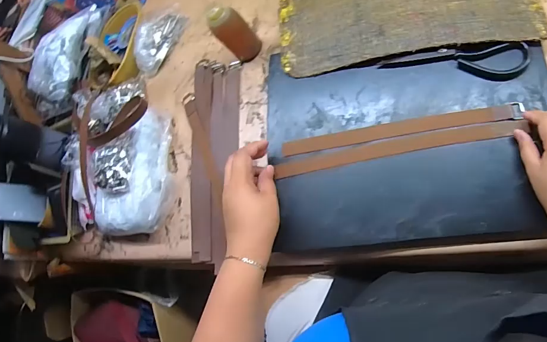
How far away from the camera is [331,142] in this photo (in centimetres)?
48.2

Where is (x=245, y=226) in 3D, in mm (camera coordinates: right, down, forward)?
(-33, 62, 418)

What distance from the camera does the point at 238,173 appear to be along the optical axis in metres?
0.44

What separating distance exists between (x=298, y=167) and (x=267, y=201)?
82 millimetres

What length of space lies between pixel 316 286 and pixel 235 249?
0.15 metres

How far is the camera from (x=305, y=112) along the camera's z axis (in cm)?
50.5

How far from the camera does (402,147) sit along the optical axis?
0.44m

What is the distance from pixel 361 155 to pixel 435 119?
10.7cm

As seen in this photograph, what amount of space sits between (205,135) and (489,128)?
0.42m

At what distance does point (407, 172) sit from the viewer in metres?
0.43

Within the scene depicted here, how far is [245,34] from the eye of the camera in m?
0.55

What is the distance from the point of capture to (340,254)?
47.0 centimetres

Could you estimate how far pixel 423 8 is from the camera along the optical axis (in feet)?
1.49

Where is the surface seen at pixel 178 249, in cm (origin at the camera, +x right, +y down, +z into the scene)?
(-15.9, 11.7, 56.9)

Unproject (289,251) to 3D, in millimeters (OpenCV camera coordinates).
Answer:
(20, 110, 495)

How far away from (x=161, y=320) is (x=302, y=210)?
425 millimetres

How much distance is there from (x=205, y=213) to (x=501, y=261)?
434mm

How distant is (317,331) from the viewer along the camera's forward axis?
287 millimetres
